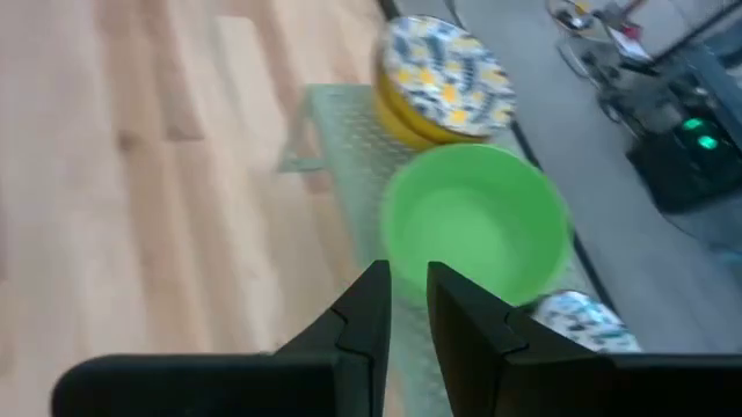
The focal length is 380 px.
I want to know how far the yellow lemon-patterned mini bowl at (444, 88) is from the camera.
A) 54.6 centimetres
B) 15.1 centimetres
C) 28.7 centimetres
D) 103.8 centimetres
C
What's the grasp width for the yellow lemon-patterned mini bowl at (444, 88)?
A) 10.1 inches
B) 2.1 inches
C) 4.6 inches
C
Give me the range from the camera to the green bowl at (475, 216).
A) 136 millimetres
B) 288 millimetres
B
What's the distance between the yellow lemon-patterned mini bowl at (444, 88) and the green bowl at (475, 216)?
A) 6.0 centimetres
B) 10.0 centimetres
B
